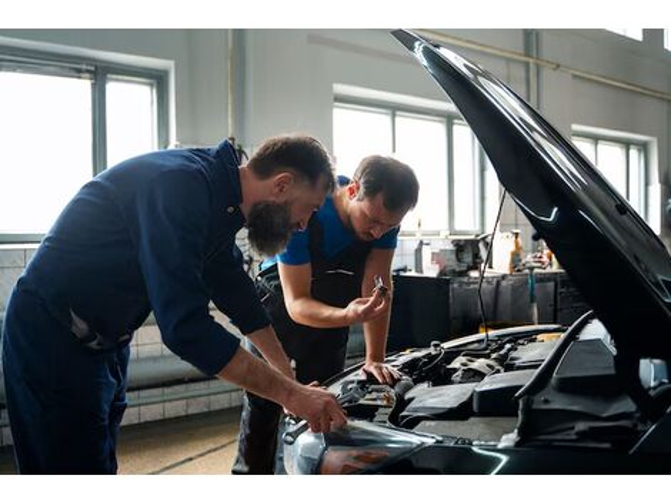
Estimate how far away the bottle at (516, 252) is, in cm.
407.4
